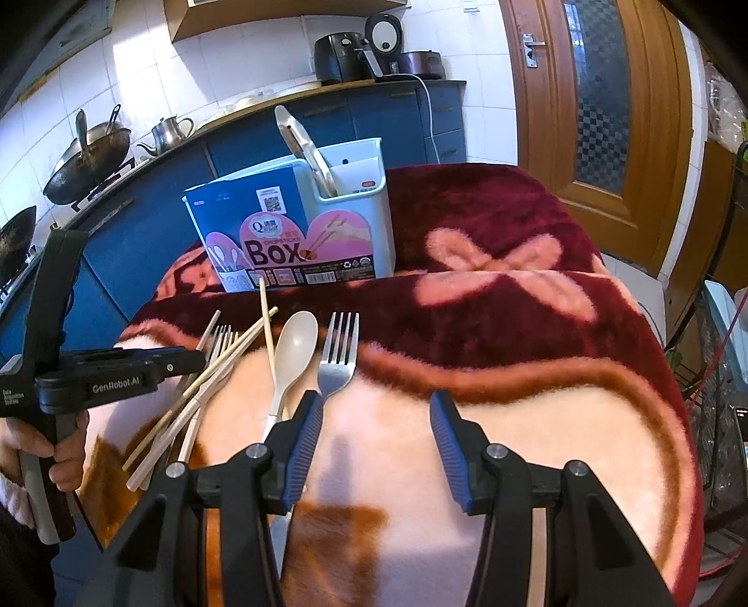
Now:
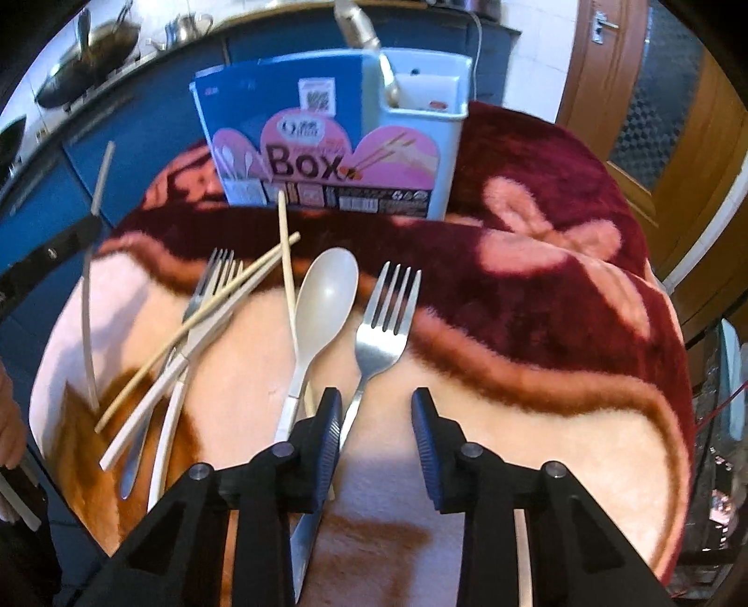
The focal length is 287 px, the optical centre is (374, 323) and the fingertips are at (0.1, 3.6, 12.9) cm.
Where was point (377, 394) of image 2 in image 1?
[336, 408]
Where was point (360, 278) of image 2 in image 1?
[319, 329]
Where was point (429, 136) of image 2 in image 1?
[357, 213]
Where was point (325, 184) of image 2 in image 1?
[292, 266]
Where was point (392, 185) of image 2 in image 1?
[340, 257]
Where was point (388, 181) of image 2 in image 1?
[337, 255]
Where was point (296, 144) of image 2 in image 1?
[265, 239]
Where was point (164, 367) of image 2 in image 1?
[181, 411]
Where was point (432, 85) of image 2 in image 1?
[360, 168]
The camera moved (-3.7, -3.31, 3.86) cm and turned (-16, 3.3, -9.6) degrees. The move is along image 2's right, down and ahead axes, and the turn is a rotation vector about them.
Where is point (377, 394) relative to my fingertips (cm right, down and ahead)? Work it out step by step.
In image 1: (336, 408)
Lens distortion: small
Corrected for the turn = (336, 408) rotated by (16, -3.3, 9.6) degrees = (314, 318)
Shift in y = 318 - 394 = -76 px
Pixels from centre = 318 - 323 = -5 px
Depth = (focal length × move down - pixels from centre × move ahead) / shift = (287 × (-3.31) - (-5) × 3.86) / (-76) = (-949.97 - (-19.3)) / (-76) = -930.67 / (-76) = 12.2 cm
Right of the camera = (x - centre x) × depth / focal length = (377 - 374) × 12.2 / 287 = 0.1 cm
Down from the camera = (y - centre y) × depth / focal length = (394 - 323) × 12.2 / 287 = 3.0 cm
Offset = (right, down, depth) - fingertips = (0.1, 3.0, 12.2) - (0.1, 3.6, 12.9) = (0.0, -0.6, -0.7) cm
Between the fingers? yes
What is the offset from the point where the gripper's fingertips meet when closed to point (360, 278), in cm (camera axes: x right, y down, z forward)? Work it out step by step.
In image 1: (319, 329)
Lens distortion: small
Corrected for the turn = (319, 329) rotated by (16, -3.3, 9.6) degrees = (306, 236)
Shift in x = 306 - 360 = -54 px
Pixels from centre = 306 - 374 = -68 px
Depth = (focal length × move right - pixels from centre × move ahead) / shift = (287 × (-3.7) - (-68) × 3.86) / (-54) = (-1061.9 - (-262.48)) / (-54) = -799.42 / (-54) = 14.8 cm
Right of the camera = (x - centre x) × depth / focal length = (360 - 374) × 14.8 / 287 = -0.7 cm
Down from the camera = (y - centre y) × depth / focal length = (278 - 323) × 14.8 / 287 = -2.3 cm
Offset = (right, down, depth) - fingertips = (-0.7, -2.3, 14.8) - (0.1, 3.6, 12.9) = (-0.8, -5.9, 1.9) cm
Between the fingers? no
